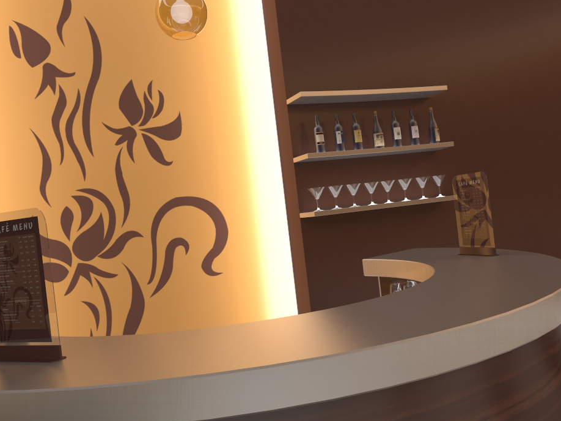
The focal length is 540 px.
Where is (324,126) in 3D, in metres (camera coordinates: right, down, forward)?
(0.35, -0.66, 4.24)

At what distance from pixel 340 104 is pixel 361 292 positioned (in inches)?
58.8

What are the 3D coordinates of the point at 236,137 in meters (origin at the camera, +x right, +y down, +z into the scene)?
(-0.38, -0.63, 4.74)

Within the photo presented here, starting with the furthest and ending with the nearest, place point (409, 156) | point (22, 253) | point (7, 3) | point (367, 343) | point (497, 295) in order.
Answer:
point (409, 156) > point (7, 3) > point (497, 295) > point (22, 253) > point (367, 343)

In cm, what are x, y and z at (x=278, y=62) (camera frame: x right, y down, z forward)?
(-2, -114, 419)

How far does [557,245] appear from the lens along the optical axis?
15.4 feet

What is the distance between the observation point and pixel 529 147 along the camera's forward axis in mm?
4672

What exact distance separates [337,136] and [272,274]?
1.44 m

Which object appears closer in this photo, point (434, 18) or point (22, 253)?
point (22, 253)

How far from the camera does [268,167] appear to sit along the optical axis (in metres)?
4.89

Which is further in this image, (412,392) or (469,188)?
(469,188)

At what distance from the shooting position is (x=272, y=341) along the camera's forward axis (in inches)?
54.3

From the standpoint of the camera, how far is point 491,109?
4.64 m

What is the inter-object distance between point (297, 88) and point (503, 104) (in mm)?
1843

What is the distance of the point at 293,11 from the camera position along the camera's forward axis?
13.7 feet

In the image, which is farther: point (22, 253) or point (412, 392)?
point (22, 253)

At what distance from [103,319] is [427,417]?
324 centimetres

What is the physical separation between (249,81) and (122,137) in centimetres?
128

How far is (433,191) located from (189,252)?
208 cm

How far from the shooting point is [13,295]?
1509 millimetres

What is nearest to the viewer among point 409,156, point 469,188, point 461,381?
point 461,381

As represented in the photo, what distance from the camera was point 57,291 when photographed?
12.8 ft

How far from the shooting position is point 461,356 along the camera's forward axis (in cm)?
131
